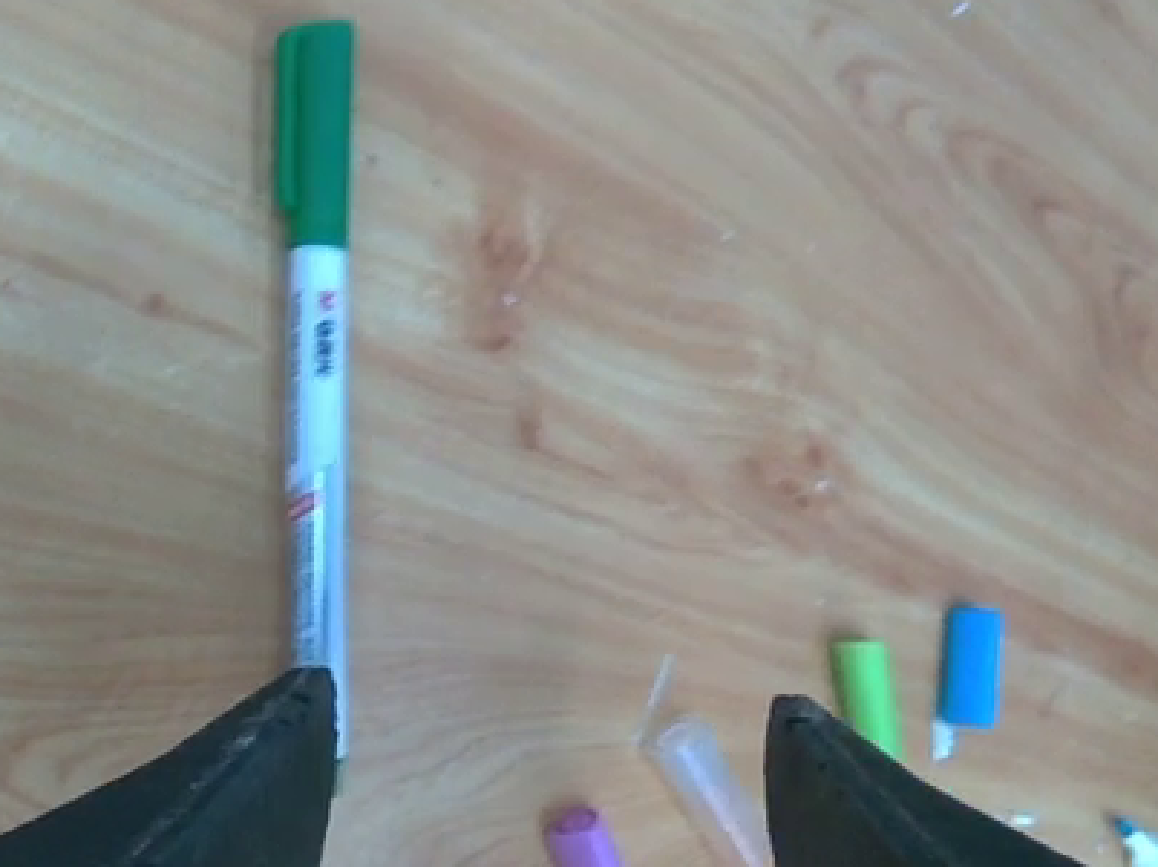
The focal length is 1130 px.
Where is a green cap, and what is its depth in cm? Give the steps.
Pixel: (312, 122)
Edge pixels: (313, 24), (313, 243)
Size in the image = 243 - 24 = 219 px
Physical size: about 3.9 cm
Distance from the camera = focal length * physical size / size in the image = 1130 * 3.9 / 219 = 20.1 cm
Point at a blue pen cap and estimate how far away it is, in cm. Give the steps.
Pixel: (972, 629)
Edge pixels: (968, 727), (975, 606)
Size in the image = sqrt((975 - 968)^2 + (727 - 606)^2) = 121 px
Physical size: about 3.1 cm
Distance from the camera = focal length * physical size / size in the image = 1130 * 3.1 / 121 = 29.0 cm
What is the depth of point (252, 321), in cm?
20.5
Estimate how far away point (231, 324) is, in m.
0.203
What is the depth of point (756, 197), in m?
0.261
